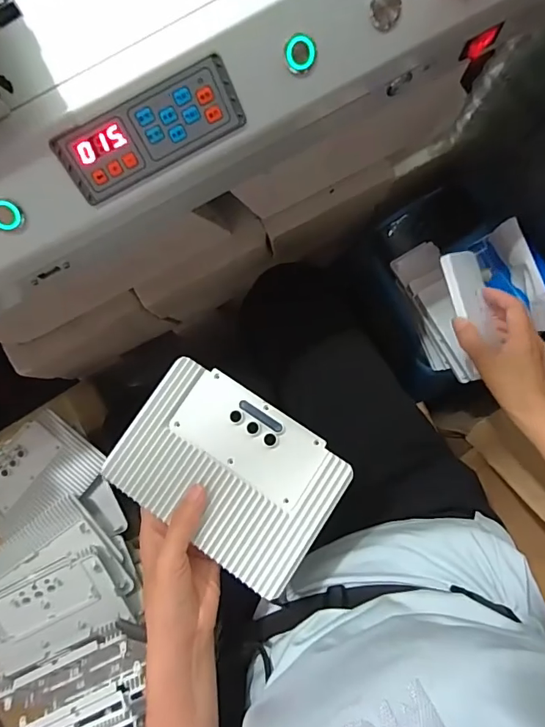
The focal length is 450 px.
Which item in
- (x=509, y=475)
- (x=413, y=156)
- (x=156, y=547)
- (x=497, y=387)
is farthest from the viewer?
(x=413, y=156)

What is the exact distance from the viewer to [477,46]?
1.154 ft

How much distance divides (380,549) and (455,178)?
21.17 inches

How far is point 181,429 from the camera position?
40.7 cm

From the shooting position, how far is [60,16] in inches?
10.88

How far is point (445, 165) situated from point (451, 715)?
26.44 inches

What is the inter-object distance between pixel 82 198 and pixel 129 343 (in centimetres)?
48.7

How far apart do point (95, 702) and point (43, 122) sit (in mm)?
672

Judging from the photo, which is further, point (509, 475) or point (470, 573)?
point (509, 475)

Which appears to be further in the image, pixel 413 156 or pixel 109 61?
pixel 413 156

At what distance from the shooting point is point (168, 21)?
279 millimetres

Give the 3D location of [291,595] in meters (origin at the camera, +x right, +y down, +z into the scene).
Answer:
(0.019, 0.228, 0.444)

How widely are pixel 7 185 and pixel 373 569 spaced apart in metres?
0.436

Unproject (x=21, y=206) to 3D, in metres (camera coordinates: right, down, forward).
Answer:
(-0.161, -0.100, 0.289)

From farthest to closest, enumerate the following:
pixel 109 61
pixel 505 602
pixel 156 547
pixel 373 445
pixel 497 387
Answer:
pixel 373 445 → pixel 497 387 → pixel 505 602 → pixel 156 547 → pixel 109 61

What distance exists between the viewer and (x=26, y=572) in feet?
2.064

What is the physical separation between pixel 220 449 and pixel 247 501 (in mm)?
50

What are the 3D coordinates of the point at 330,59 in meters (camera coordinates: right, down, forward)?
(0.038, -0.196, 0.291)

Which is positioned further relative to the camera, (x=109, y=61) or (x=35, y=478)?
(x=35, y=478)

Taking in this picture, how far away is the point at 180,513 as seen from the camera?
0.371 metres

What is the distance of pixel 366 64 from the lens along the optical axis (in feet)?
0.980

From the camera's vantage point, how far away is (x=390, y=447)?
1.727ft

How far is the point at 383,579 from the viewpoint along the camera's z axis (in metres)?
0.431
